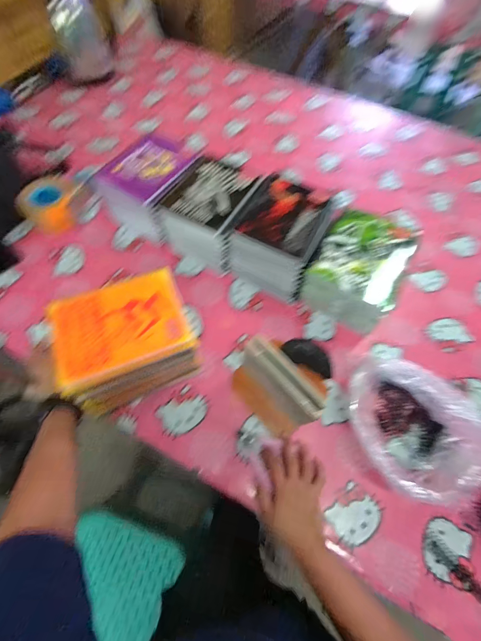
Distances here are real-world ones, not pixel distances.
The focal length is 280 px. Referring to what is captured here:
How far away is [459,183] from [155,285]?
0.867m

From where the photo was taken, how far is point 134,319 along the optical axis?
45.2 centimetres

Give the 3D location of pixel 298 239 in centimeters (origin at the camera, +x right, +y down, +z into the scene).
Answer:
(11.1, -15.4, 53.1)

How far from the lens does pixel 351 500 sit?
1.474 feet

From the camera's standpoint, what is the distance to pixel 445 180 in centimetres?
78.5

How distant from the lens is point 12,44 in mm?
1037

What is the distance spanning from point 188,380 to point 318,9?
2.093m

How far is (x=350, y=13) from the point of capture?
1.543m

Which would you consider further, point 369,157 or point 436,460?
point 369,157

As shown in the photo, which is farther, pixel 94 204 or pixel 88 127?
pixel 88 127

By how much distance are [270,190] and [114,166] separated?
346 millimetres

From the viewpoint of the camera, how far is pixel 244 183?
0.594 metres

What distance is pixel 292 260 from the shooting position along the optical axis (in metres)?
0.535

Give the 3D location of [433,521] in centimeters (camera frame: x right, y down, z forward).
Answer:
(30.4, 31.6, 44.0)

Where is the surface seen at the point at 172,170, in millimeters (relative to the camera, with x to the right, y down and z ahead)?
(-148, -328, 611)

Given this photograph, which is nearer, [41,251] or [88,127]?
[41,251]

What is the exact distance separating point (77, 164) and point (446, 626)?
1.168 meters

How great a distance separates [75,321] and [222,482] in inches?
13.84

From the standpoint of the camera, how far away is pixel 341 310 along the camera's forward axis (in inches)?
21.02

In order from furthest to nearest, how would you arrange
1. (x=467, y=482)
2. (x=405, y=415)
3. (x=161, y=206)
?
1. (x=161, y=206)
2. (x=405, y=415)
3. (x=467, y=482)

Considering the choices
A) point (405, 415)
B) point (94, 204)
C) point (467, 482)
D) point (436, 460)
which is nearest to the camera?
point (467, 482)

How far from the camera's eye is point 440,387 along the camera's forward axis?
16.77 inches

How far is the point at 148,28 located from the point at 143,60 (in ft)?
0.906
